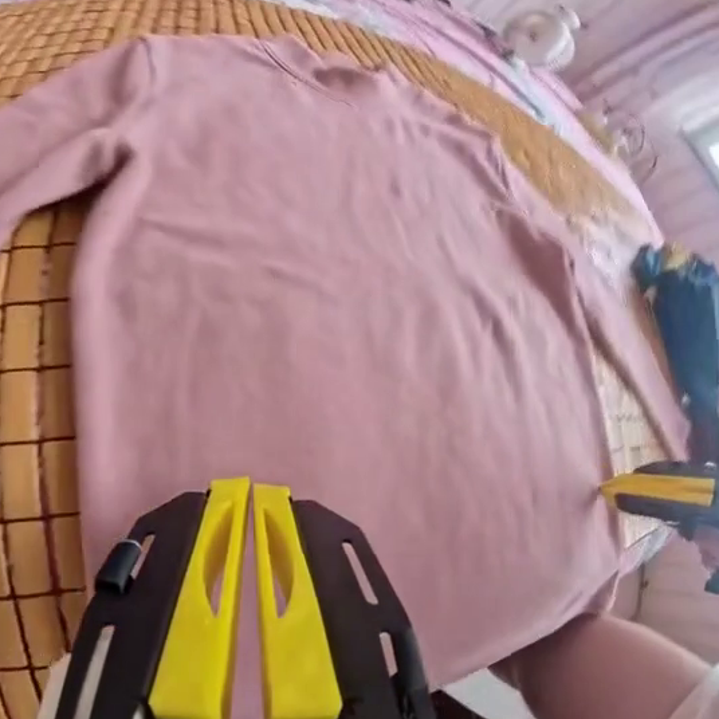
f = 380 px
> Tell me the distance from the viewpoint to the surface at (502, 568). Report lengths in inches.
about 13.0 in
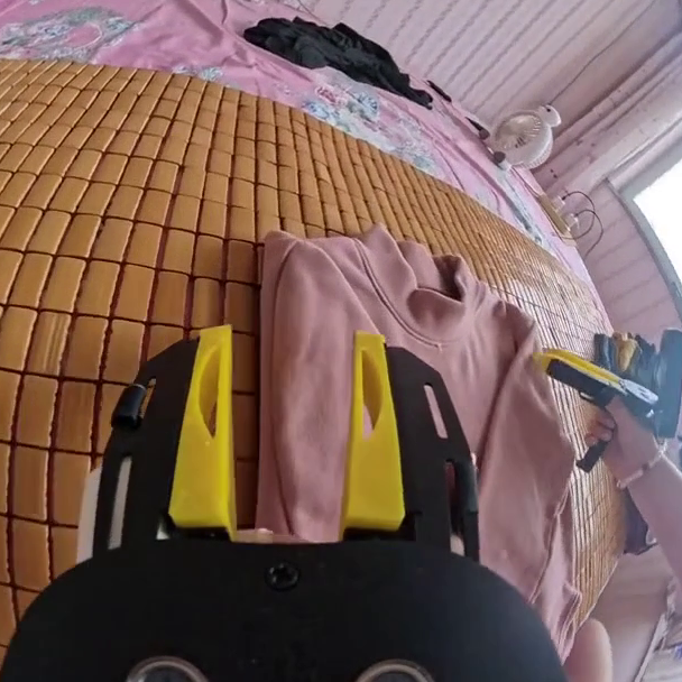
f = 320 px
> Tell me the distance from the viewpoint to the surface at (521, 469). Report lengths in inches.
about 16.2 in
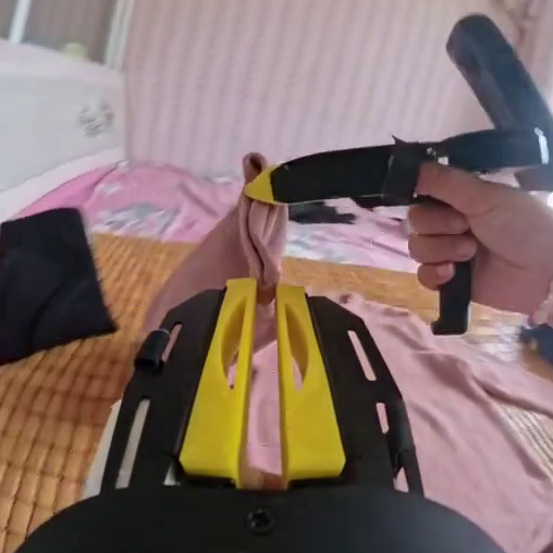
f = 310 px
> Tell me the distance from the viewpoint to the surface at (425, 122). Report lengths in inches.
about 87.2 in
